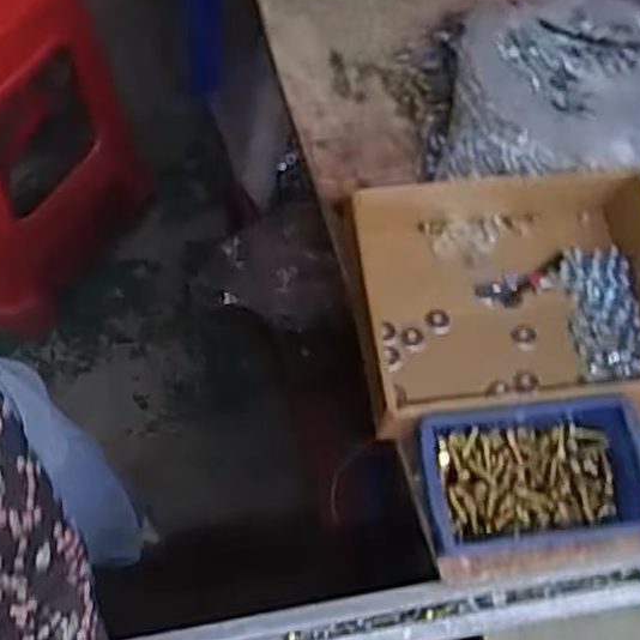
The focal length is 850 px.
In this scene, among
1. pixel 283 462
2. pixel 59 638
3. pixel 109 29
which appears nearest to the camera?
pixel 59 638

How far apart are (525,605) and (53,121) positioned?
987 millimetres

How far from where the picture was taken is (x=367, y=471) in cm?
113.0

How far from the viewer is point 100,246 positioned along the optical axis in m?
1.536

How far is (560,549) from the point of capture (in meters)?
0.588

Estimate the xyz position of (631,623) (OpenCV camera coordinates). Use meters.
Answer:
(0.215, 0.214, 0.604)

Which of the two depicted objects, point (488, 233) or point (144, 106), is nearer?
point (488, 233)

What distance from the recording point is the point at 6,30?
102.7 centimetres

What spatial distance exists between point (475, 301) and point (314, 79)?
23.2cm

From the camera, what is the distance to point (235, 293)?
106.6 cm

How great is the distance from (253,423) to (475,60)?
79.5 cm

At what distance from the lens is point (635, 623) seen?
60.4 centimetres

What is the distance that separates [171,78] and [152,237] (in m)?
0.437

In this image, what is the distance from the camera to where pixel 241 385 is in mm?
1387

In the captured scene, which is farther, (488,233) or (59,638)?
(488,233)

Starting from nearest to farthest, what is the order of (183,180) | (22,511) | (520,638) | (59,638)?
(22,511), (59,638), (520,638), (183,180)

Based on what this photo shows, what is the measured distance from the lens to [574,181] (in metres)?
0.680

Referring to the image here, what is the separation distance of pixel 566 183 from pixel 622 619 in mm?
317

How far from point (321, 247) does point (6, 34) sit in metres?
0.454

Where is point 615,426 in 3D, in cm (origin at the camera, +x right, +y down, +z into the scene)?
(19.7, 7.5, 60.4)

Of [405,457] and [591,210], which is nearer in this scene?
[405,457]

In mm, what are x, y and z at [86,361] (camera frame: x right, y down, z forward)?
(-408, 72, 1453)

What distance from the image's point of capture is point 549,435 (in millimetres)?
608
